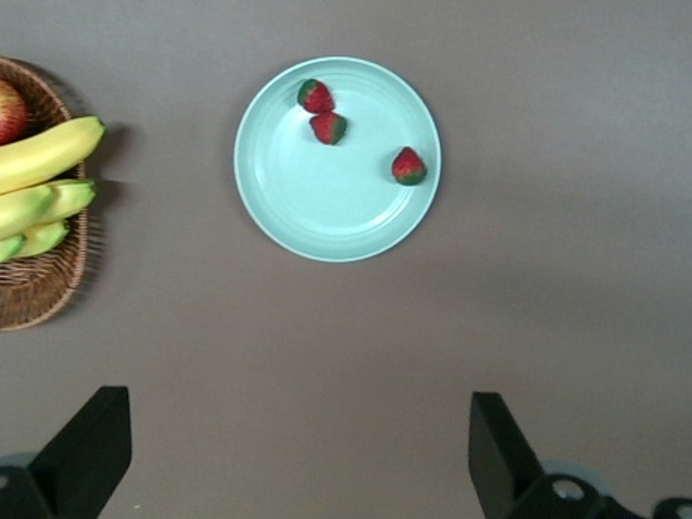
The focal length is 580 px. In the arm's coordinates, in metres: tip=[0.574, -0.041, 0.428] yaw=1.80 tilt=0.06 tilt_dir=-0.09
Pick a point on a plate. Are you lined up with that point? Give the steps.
Plate: at (333, 208)
Spot straight below the gripper: (334, 208)
Error right in the image: about -0.002 m
Error up in the image: about 0.001 m
Image right, in the arm's axes = (cos(yaw), sin(yaw)) = (cos(1.80), sin(1.80)) = (-0.227, 0.974)
Image up, in the arm's axes = (-sin(yaw), cos(yaw)) = (-0.974, -0.227)
Move = error right * image right + error up * image up = -0.002 * (-0.227, 0.974) + 0.001 * (-0.974, -0.227) = (-0.001, -0.002) m
Target = tip + move = (0.574, -0.041) + (-0.001, -0.002) = (0.573, -0.043) m
Length of the move = sqrt((-0.001)^2 + (-0.002)^2) = 0.002 m
Lined up (within 0.02 m)? 0.002 < 0.02, so yes
